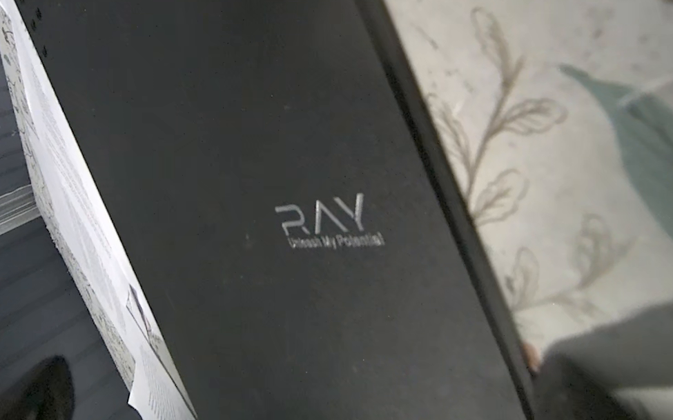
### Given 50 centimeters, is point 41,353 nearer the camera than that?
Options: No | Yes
No

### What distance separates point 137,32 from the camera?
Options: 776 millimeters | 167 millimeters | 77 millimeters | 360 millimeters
167 millimeters

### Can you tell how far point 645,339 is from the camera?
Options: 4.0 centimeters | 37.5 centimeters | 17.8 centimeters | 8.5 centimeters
8.5 centimeters

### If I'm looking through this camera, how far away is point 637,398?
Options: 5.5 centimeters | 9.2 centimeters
9.2 centimeters

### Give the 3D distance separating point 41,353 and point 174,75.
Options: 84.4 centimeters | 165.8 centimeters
84.4 centimeters

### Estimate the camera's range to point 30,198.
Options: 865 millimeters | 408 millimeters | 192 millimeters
865 millimeters

